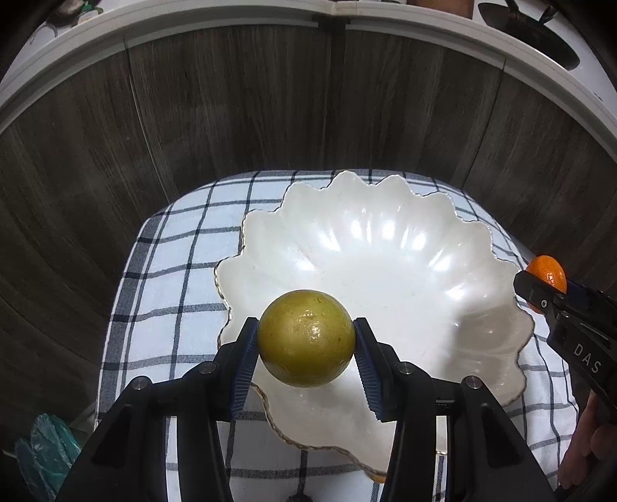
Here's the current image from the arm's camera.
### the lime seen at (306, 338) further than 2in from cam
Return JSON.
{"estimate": true}

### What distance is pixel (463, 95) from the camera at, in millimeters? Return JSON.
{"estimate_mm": 282}

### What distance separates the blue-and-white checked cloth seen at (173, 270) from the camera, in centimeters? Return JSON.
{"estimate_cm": 24.5}

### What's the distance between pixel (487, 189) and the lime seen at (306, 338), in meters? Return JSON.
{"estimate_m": 0.500}

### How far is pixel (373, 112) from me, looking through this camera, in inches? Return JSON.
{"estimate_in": 17.8}

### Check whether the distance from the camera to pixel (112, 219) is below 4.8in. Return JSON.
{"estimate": false}

